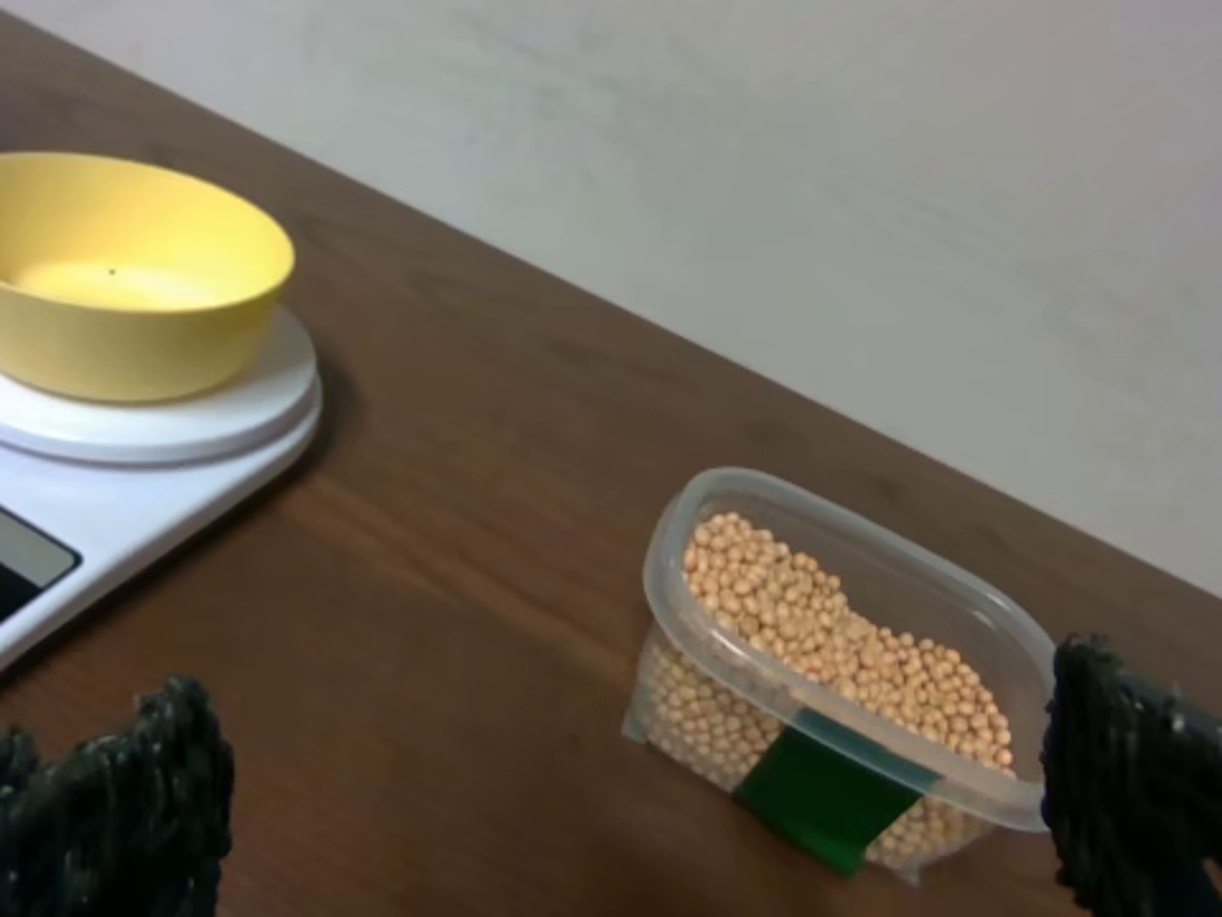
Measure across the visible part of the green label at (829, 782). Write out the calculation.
Real size ≈ 4.5 cm
Opposite edges: (776, 739), (885, 828)
Size in the image = √((885 − 776)² + (828 − 739)²) = 141 px
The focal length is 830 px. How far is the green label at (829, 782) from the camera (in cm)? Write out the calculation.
Distance from the camera = focal length × real size ÷ size in the image = 830 × 4.5 ÷ 141 = 26.5 cm
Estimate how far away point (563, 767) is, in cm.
28.0
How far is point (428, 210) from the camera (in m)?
0.631
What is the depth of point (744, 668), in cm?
24.9
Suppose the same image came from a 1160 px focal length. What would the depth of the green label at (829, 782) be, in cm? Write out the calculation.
Distance from the camera = focal length × real size ÷ size in the image = 1160 × 4.5 ÷ 141 = 37.0 cm
